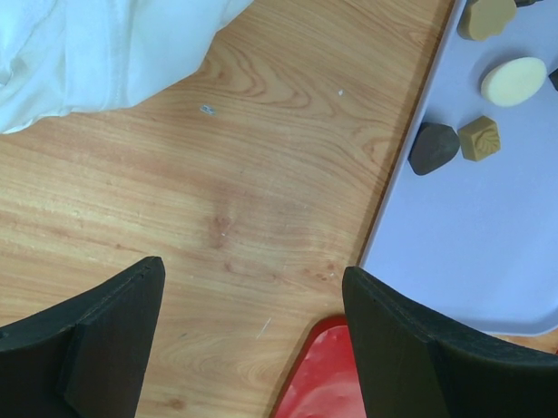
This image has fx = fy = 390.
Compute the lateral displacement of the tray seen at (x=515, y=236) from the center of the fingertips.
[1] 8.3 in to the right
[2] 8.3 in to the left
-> 1
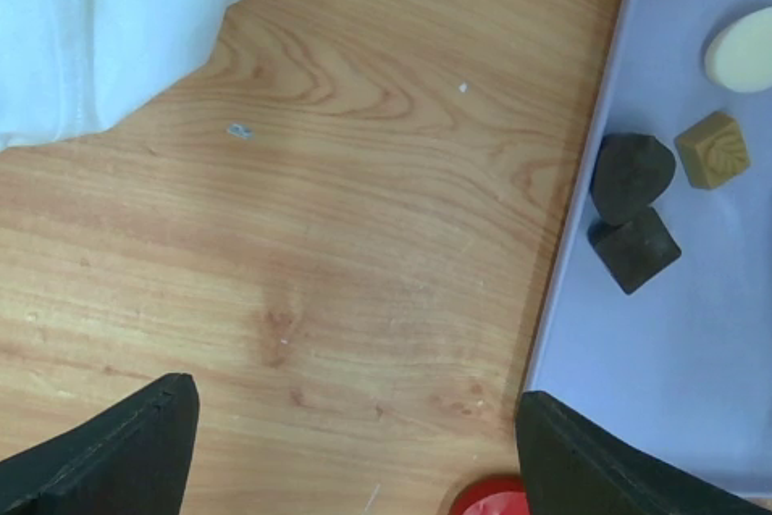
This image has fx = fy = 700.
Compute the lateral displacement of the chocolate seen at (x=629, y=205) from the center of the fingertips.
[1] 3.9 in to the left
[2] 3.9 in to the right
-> 2
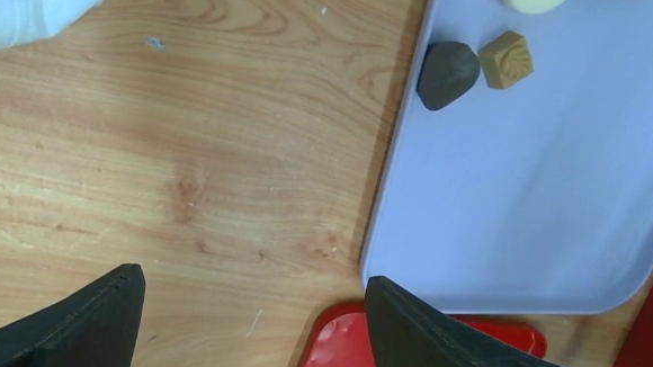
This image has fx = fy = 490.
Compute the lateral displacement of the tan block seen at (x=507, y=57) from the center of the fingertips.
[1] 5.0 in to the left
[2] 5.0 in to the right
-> 2
